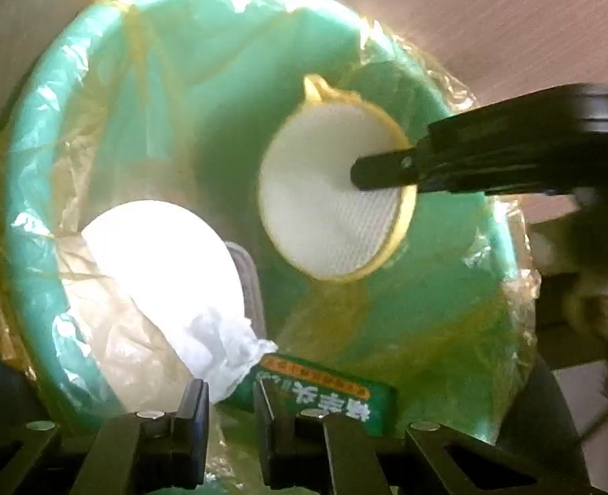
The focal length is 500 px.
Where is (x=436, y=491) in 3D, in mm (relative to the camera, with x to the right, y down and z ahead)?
(23, 39, 74)

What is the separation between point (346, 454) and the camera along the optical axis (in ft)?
0.284

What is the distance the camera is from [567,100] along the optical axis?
0.168 metres

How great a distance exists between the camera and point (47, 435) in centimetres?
8.0

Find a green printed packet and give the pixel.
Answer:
(335,407)

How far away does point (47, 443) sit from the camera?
0.077 m

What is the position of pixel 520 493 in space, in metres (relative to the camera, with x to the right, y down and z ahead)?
(0.035, 0.037, 0.066)

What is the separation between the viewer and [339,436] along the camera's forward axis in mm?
93

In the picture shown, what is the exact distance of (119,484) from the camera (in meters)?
0.068

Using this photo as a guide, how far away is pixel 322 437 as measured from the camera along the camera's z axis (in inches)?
3.93

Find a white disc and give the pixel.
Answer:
[153,296]

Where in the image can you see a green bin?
(65, 174)

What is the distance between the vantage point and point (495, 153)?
193mm
